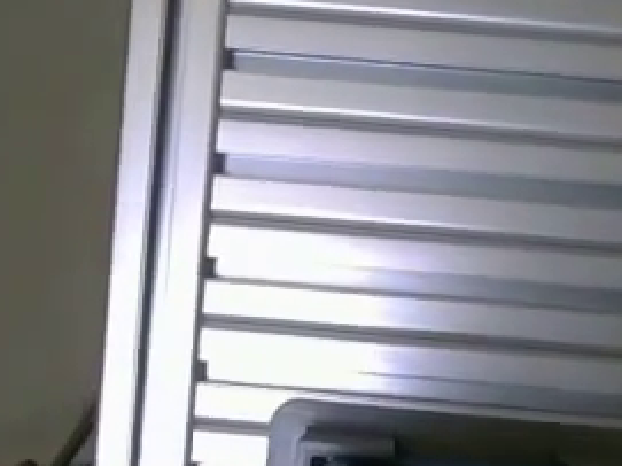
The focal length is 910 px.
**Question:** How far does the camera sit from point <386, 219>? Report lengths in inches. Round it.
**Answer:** 14in.

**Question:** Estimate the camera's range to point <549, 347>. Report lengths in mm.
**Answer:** 340mm.

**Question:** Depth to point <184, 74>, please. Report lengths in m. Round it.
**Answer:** 0.37m.

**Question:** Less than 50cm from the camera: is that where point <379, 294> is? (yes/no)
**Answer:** Yes.

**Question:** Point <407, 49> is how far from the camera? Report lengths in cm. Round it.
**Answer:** 36cm.

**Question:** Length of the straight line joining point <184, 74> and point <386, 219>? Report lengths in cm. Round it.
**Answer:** 10cm.

